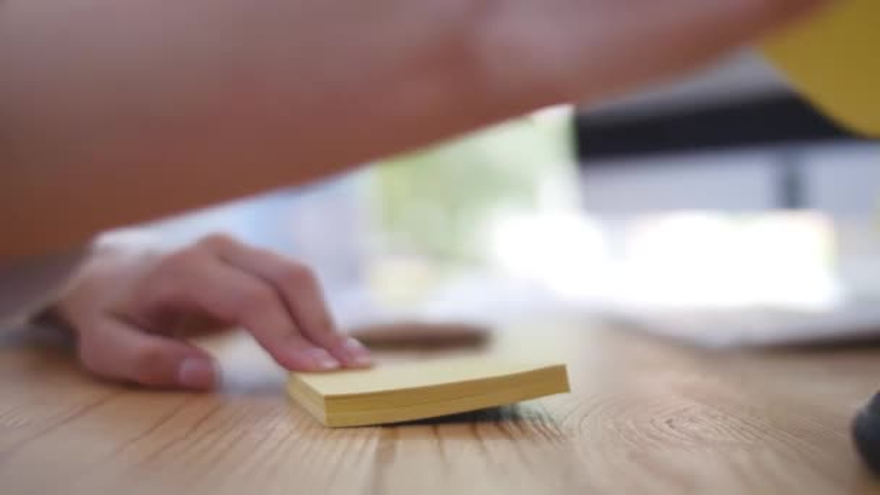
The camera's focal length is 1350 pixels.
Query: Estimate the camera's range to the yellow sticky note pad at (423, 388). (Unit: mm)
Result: Around 404 millimeters.
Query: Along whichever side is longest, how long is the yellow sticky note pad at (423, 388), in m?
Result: close to 0.082 meters
